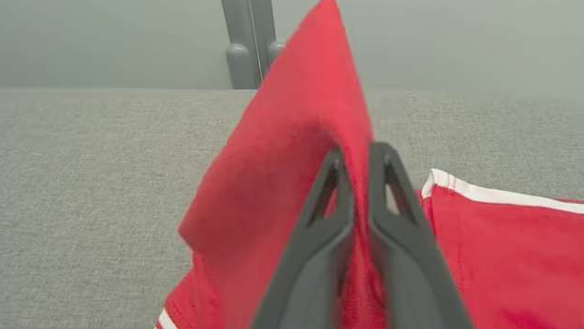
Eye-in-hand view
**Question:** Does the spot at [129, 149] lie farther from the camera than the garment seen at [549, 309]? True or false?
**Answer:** True

